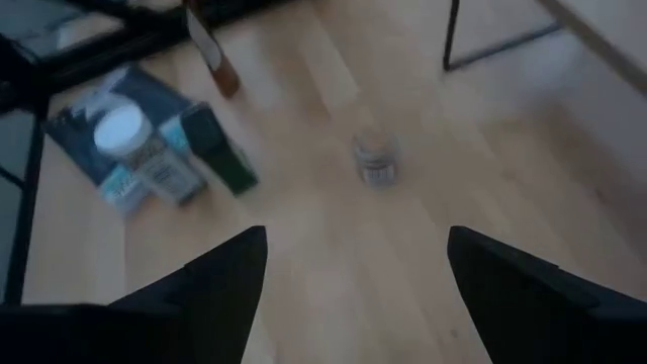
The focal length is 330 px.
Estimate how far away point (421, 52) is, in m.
0.40
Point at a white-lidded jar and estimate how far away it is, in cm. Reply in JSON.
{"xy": [128, 141], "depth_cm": 27.1}
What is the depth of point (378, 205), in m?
0.32
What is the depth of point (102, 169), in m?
0.39
